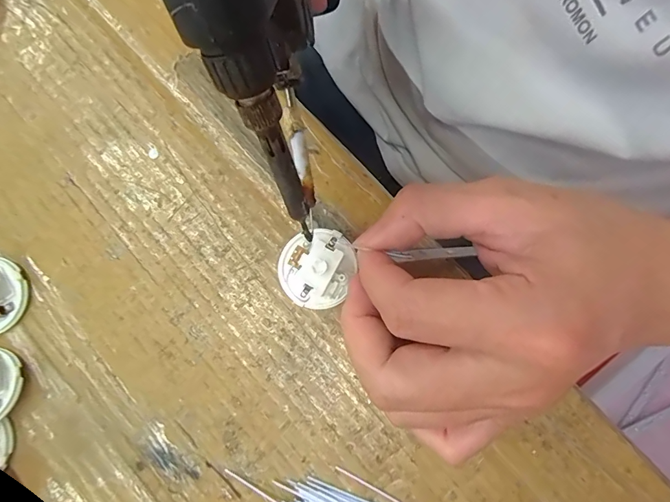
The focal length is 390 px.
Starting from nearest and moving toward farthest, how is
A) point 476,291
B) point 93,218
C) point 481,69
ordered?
point 476,291 → point 93,218 → point 481,69

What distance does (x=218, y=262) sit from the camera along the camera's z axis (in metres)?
0.20

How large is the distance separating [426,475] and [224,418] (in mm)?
97

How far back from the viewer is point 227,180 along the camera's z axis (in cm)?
20.3

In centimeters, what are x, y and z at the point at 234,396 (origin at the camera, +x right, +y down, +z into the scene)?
(-4.8, 7.0, 18.8)

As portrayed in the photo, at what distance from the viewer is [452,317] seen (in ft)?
0.42

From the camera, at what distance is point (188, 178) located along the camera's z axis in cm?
20.4

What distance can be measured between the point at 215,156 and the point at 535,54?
184 millimetres

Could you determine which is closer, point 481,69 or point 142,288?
point 142,288

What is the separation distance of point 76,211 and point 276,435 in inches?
5.98

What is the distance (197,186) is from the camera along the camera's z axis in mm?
203

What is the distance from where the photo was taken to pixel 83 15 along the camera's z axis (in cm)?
21.7

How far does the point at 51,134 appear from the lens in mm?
208

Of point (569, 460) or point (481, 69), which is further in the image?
point (481, 69)

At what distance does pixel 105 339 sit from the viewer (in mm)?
192

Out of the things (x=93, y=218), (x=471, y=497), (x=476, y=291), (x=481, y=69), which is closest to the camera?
(x=476, y=291)

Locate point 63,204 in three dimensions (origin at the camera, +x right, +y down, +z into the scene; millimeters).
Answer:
(-142, -24, 202)

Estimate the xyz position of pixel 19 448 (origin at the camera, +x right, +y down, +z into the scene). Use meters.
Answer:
(-0.149, 0.094, 0.183)

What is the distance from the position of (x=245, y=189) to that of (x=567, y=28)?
0.612 feet

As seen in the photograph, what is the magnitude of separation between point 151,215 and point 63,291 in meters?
0.06

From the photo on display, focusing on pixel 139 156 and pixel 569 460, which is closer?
pixel 569 460

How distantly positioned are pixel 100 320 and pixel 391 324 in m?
0.15

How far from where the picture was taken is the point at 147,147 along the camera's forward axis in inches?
8.12
